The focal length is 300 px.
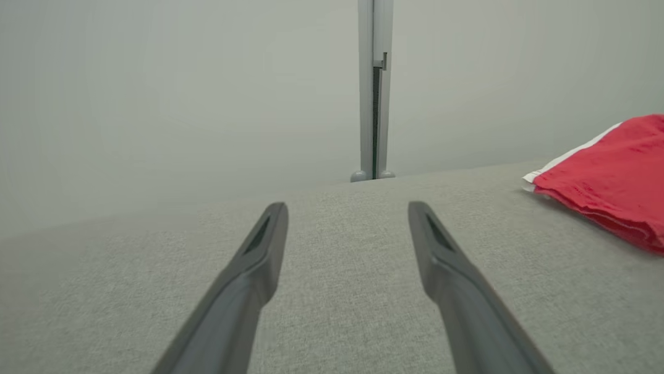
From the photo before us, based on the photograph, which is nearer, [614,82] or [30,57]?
[30,57]

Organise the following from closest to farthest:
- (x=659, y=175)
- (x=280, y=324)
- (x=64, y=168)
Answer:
1. (x=280, y=324)
2. (x=659, y=175)
3. (x=64, y=168)

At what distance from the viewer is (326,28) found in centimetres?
58.5

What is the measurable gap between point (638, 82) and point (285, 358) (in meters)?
1.029

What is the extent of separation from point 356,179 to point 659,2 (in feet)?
2.679

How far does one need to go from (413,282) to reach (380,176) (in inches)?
20.69

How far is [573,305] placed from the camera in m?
0.191

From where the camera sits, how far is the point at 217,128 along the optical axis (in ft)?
2.096

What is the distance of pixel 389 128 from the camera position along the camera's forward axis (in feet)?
2.242

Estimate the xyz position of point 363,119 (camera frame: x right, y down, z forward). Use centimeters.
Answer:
(7.0, -15.2, 67.9)

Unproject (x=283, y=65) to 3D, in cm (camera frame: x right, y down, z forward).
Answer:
(-9.4, -23.8, 60.4)

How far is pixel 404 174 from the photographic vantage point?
0.740 meters

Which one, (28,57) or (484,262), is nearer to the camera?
(484,262)

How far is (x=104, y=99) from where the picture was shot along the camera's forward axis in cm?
58.4

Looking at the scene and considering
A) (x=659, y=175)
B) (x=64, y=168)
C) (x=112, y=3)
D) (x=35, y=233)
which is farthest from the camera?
(x=64, y=168)

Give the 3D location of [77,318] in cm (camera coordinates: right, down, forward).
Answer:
(-18.4, 9.5, 22.5)

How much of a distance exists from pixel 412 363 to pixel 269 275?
0.442 ft

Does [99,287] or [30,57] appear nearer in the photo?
[99,287]

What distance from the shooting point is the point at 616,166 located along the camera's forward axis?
275 millimetres

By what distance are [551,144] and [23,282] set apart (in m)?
0.995

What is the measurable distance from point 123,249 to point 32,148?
0.500 metres

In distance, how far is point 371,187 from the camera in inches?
15.11

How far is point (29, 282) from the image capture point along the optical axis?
270mm
